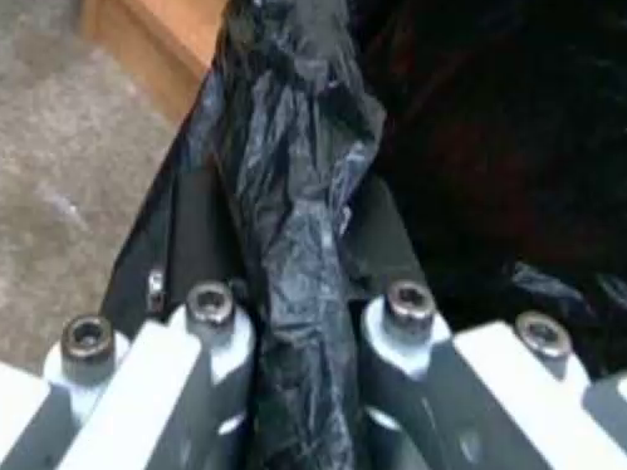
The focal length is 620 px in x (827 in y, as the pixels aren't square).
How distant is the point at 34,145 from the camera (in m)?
0.451

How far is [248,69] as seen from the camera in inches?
4.65

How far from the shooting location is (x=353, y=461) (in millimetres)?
95

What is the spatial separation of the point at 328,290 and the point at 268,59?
0.125 feet

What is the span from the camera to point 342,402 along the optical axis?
0.095 meters

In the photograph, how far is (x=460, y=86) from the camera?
0.213 metres

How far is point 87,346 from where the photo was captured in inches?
3.42

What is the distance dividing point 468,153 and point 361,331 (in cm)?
14.0

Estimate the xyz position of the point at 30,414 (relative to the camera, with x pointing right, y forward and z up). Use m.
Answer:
(-0.036, 0.074, -0.017)

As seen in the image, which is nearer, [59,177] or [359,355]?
[359,355]

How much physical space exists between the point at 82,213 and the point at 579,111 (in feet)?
1.140

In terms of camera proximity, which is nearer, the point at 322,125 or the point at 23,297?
the point at 322,125

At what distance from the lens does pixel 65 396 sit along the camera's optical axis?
0.273ft

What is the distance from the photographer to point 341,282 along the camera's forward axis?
10.3 centimetres

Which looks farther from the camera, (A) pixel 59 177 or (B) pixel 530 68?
(A) pixel 59 177

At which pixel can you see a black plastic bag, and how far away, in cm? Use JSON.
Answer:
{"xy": [566, 88], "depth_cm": 21.9}

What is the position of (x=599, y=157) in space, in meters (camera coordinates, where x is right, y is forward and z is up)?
(0.098, 0.230, 0.021)
